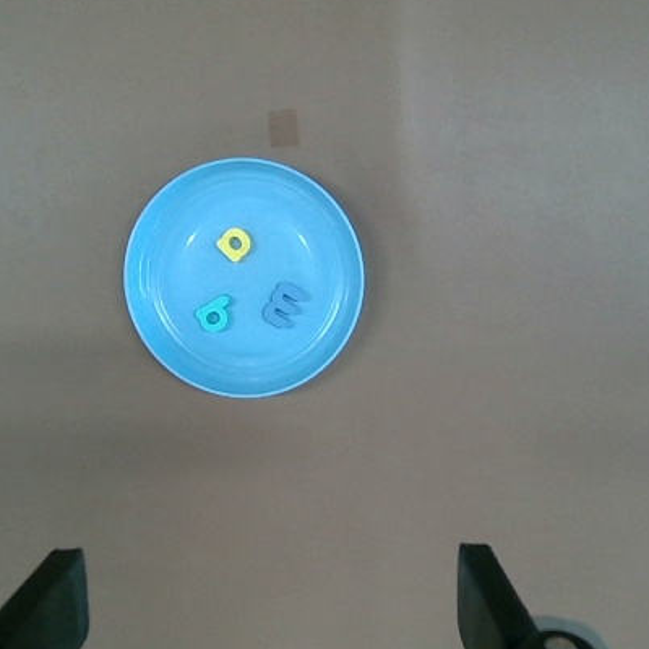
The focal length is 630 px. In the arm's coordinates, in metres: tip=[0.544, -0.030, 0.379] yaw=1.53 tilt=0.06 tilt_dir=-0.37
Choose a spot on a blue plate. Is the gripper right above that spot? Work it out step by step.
Blue plate: at (242, 271)
Going straight down, the gripper lands at: (311, 330)
Gap right in the picture ≈ -0.057 m
Gap up in the picture ≈ 0.051 m
Picture right, in the arm's axes = (cos(yaw), sin(yaw)) = (cos(1.53), sin(1.53)) = (0.041, 0.999)
Picture up, in the arm's axes = (-sin(yaw), cos(yaw)) = (-0.999, 0.041)
Move = gap right × picture right + gap up × picture up = -0.057 × (0.041, 0.999) + 0.051 × (-0.999, 0.041) = (-0.053, -0.055) m
New position = tip + move = (0.544, -0.030) + (-0.053, -0.055) = (0.491, -0.085) m
Distance to move = √((-0.053)² + (-0.055)²) = 0.076 m
Lined up (within 0.02 m)? 0.076 ≥ 0.02, so no
